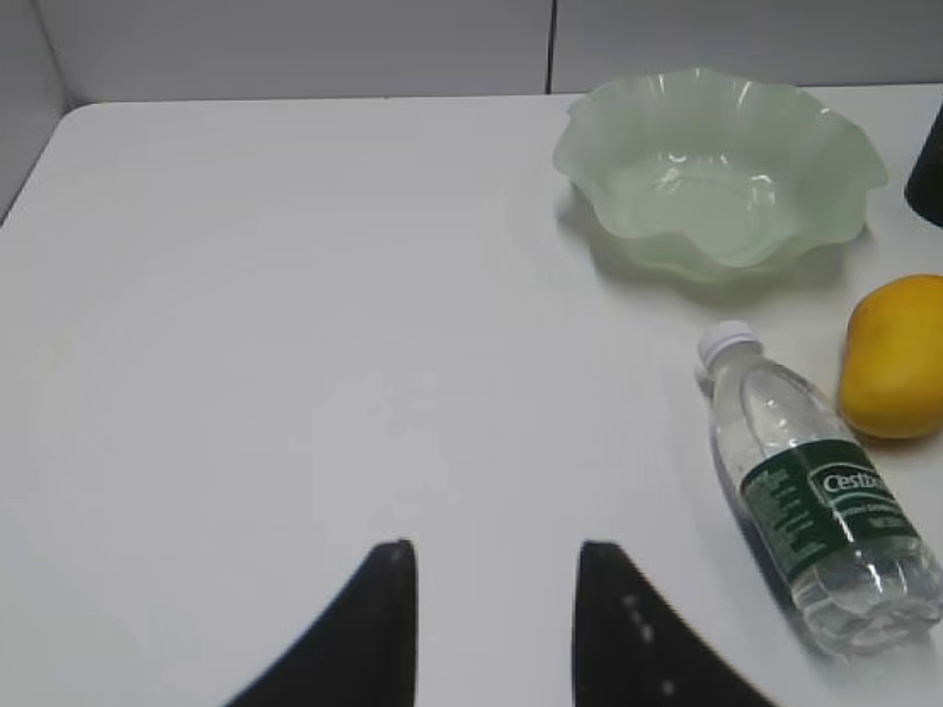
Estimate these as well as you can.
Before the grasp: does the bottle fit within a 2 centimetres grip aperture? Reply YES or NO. NO
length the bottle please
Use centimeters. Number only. 17.8
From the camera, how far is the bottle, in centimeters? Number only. 34.6
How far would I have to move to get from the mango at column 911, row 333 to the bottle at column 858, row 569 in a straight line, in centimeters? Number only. 15.3
